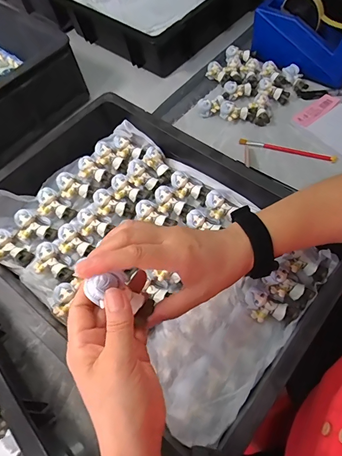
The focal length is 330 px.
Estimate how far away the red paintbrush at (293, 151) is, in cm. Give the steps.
Opposite edges: (238, 141), (336, 160)
True span parallel to the image plane ≈ 17.5 cm
Span in the image = √((336 − 238)² + (160 − 141)²) = 100 px
Depth = focal length × true span ÷ span in the image = 330 × 17.5 ÷ 100 = 57.8 cm
